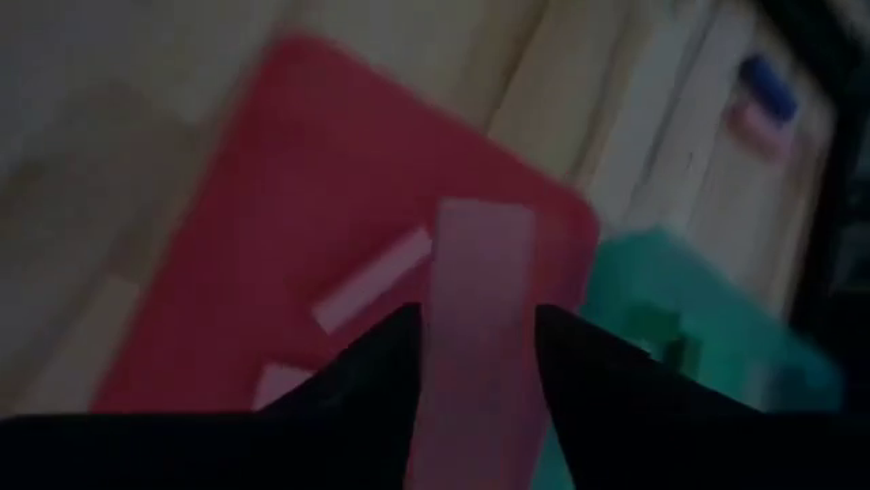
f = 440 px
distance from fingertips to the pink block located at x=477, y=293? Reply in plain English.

The pink block located at x=477, y=293 sits 0.8 centimeters from the gripper's fingertips.

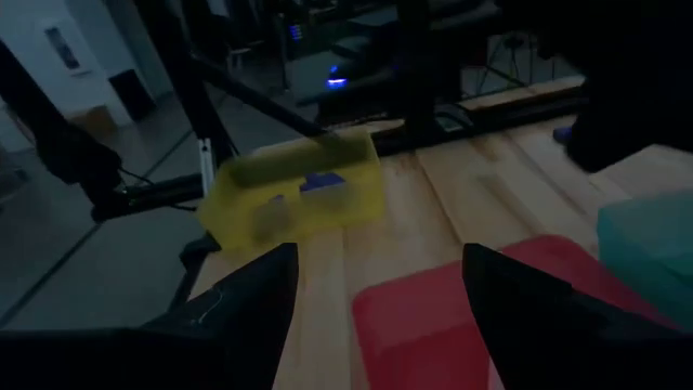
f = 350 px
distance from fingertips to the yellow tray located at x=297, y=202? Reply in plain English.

The yellow tray located at x=297, y=202 sits 35.3 centimeters from the gripper's fingertips.

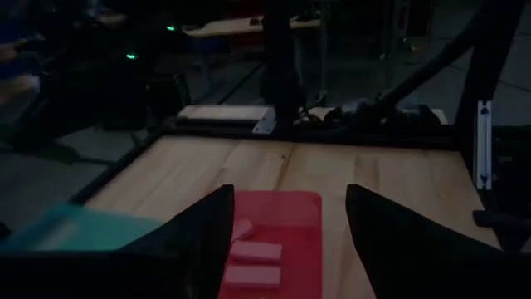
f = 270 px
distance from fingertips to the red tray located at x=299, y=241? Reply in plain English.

The red tray located at x=299, y=241 sits 32.4 centimeters from the gripper's fingertips.

